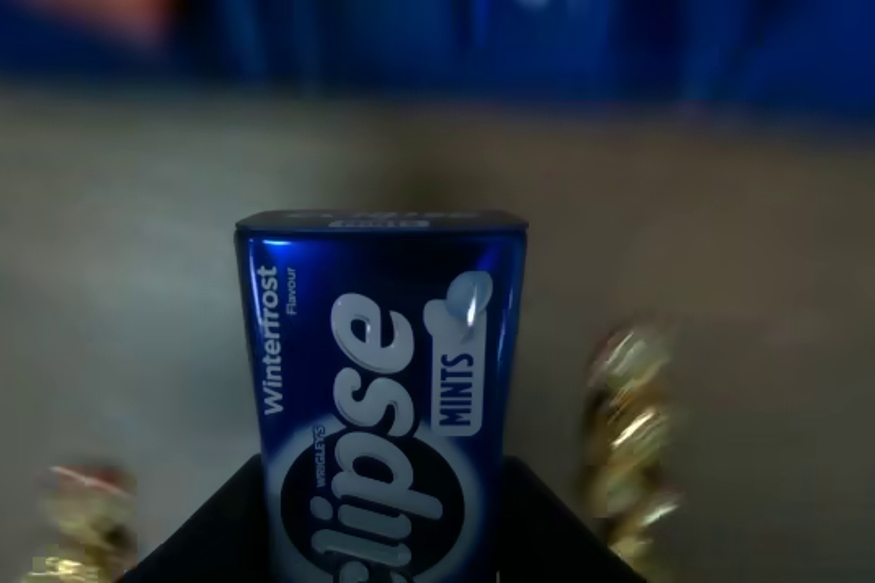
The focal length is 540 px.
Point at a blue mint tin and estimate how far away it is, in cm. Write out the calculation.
Location: (386, 387)
Edges: (257, 396), (506, 396)
Apparent size = 506 − 257 = 249 px
True size ≈ 3.2 cm
Depth = focal length × true size ÷ apparent size = 540 × 3.2 ÷ 249 = 6.9 cm
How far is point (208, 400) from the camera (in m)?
0.165
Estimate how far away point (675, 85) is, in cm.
16.5
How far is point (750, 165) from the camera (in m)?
0.172
